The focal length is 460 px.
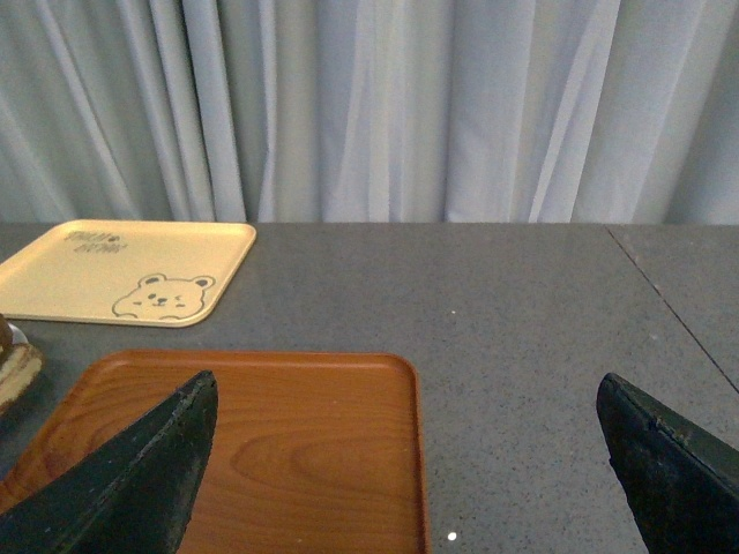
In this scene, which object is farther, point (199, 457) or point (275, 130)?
point (275, 130)

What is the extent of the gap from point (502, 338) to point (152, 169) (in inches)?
21.69

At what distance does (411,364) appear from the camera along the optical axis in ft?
1.397

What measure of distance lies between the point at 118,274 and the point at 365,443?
411 millimetres

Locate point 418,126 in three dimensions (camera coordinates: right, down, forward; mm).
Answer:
(67, -214, 627)

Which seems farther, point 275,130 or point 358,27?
point 275,130

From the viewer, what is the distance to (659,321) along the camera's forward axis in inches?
19.43

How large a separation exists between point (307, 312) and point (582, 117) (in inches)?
16.34

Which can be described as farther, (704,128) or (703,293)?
(704,128)

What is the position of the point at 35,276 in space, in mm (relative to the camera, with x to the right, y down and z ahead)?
(-428, -8, 583)

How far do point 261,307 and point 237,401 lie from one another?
14.0 cm

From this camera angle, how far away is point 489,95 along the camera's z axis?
0.557 meters

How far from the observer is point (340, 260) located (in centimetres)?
60.3

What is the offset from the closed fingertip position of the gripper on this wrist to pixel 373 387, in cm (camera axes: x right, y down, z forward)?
(-0.5, 7.2, 31.5)

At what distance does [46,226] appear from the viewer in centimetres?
70.4

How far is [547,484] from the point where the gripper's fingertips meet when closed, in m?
0.296

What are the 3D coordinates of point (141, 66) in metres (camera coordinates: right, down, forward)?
(-0.285, -0.270, 0.569)

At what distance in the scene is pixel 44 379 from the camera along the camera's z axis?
433 mm

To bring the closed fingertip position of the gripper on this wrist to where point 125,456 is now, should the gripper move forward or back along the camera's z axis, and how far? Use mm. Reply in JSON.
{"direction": "back", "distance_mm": 29}

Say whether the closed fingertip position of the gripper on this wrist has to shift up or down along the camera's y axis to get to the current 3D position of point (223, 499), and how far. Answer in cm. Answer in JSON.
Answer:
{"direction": "down", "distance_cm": 13.3}

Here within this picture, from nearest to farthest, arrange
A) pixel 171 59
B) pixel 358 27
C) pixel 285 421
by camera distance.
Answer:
pixel 285 421
pixel 358 27
pixel 171 59

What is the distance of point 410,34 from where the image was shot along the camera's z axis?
55.6 centimetres

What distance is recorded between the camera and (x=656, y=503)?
81 millimetres

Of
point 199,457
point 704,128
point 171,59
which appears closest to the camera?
point 199,457

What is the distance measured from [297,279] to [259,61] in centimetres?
27.8

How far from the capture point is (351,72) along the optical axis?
0.550 m

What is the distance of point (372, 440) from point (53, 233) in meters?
0.590
